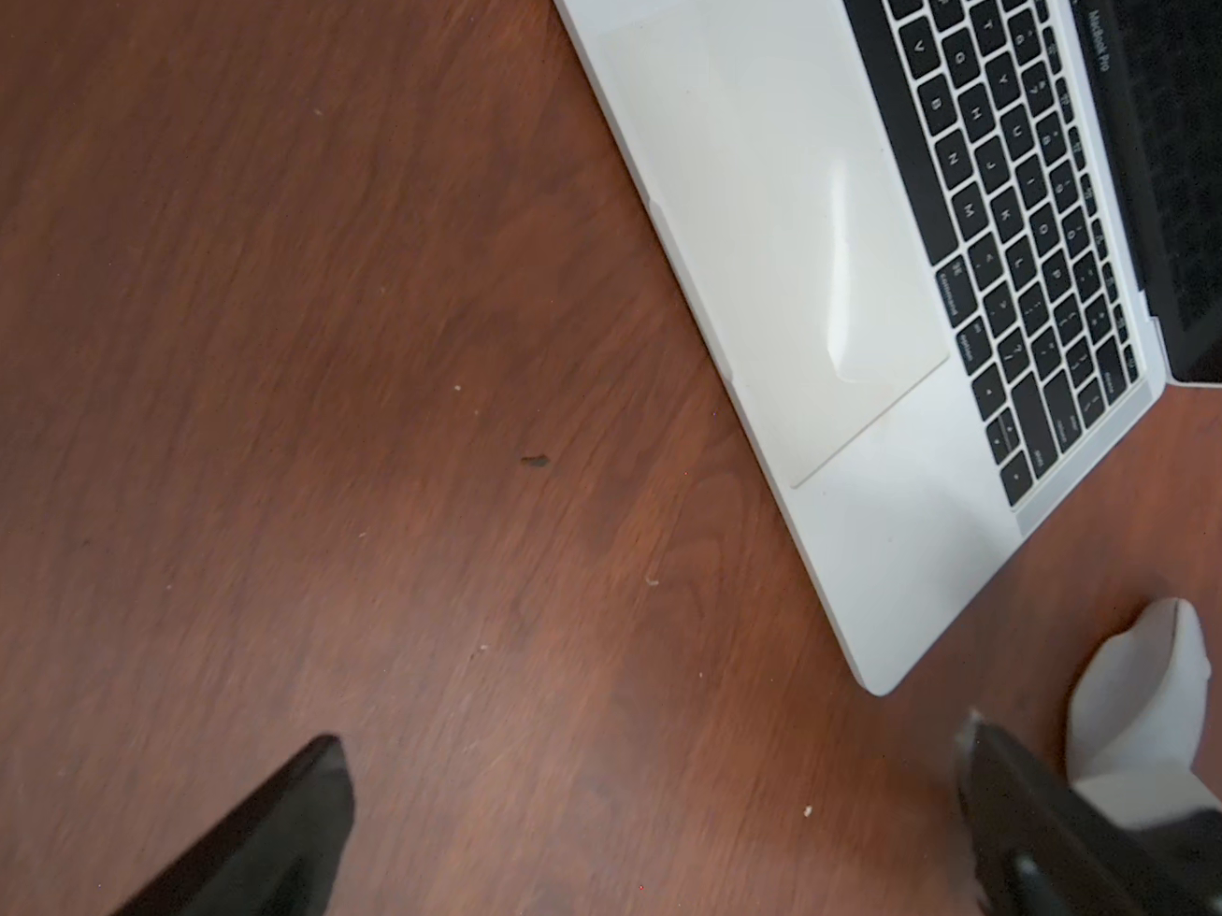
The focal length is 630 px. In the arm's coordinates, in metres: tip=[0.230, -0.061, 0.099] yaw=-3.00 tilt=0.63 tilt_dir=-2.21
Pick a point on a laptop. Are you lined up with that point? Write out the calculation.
Laptop: pixel (1079, 110)
Where the gripper would land if it went straight down: (517, 578)
Error right in the image ≈ 0.233 m
Error up in the image ≈ 0.153 m
Image right, in the arm's axes = (cos(yaw), sin(yaw)) = (cos(-3.00), sin(-3.00)) = (-0.990, -0.141)
Image up, in the arm's axes = (-sin(yaw), cos(yaw)) = (0.141, -0.990)
Move = error right × image right + error up × image up = 0.233 × (-0.990, -0.141) + 0.153 × (0.141, -0.990) = (-0.209, -0.184) m
Goal = tip + move = (0.230, -0.061) + (-0.209, -0.184) = (0.021, -0.245) m
Distance to move = √((-0.209)² + (-0.184)²) = 0.278 m
Lined up (within 0.02 m)? 0.278 ≥ 0.02, so no
